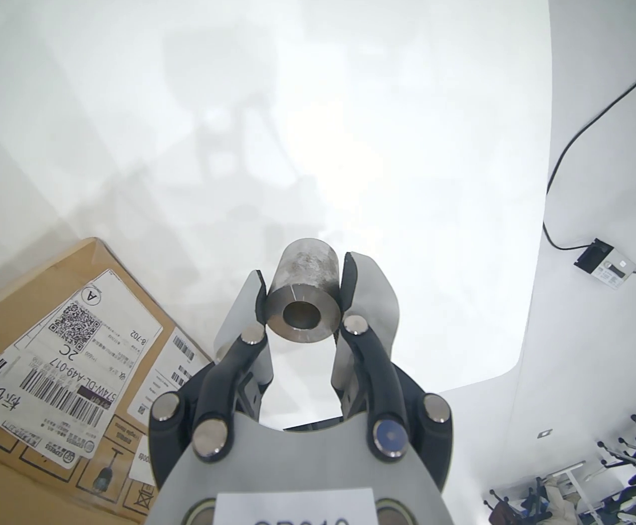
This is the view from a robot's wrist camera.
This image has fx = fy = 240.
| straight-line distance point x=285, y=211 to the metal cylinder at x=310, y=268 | 10.2 cm |
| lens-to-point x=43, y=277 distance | 14.5 cm |
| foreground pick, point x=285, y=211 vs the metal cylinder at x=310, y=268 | the metal cylinder at x=310, y=268 |
